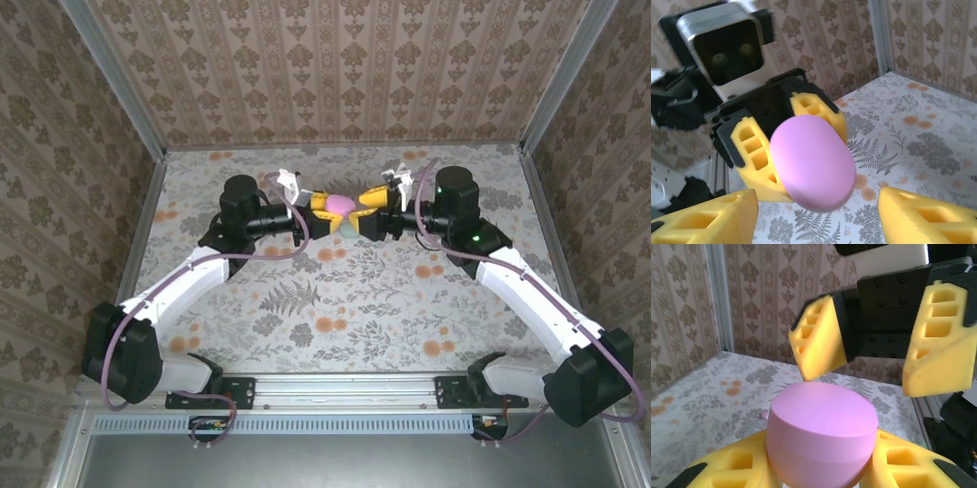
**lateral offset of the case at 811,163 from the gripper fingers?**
0.003 metres left

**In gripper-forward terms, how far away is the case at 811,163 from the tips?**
0.014 metres

